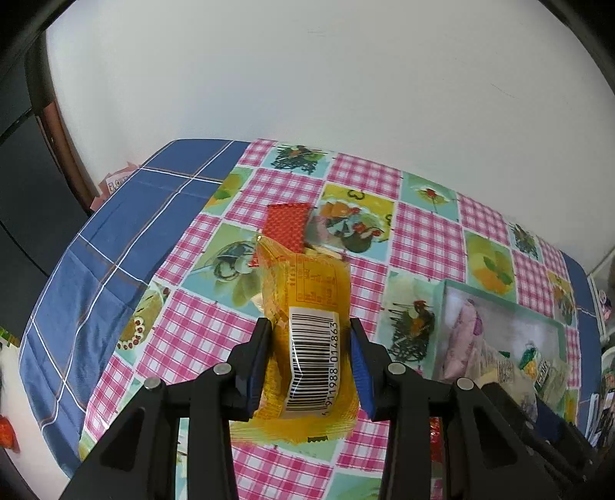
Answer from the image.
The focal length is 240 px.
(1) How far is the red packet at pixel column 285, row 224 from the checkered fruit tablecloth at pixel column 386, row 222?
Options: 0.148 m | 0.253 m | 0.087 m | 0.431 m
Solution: 0.148 m
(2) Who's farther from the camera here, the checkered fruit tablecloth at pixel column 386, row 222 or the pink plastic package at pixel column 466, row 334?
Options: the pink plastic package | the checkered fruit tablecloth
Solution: the checkered fruit tablecloth
